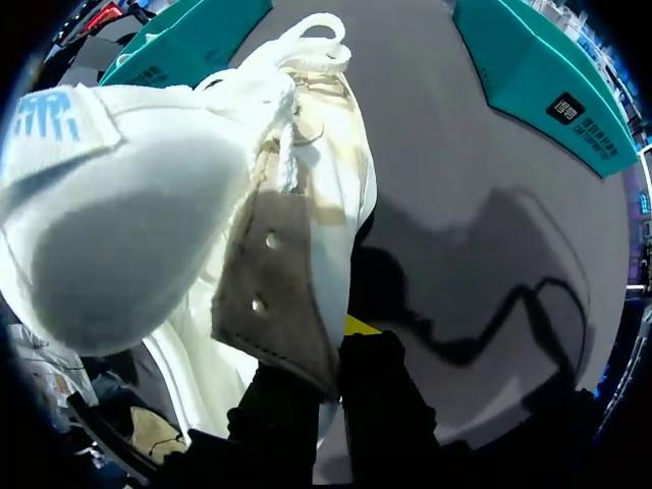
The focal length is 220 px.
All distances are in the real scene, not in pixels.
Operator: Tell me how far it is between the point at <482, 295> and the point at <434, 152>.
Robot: 6.2 inches
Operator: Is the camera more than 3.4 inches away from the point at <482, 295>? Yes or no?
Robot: yes
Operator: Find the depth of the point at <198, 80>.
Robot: 9.2 inches
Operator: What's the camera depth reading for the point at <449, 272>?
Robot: 7.1 inches
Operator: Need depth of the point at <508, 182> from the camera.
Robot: 7.1 inches
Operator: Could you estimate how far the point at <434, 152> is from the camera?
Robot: 7.7 inches
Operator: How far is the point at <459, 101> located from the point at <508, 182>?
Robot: 4.6 inches
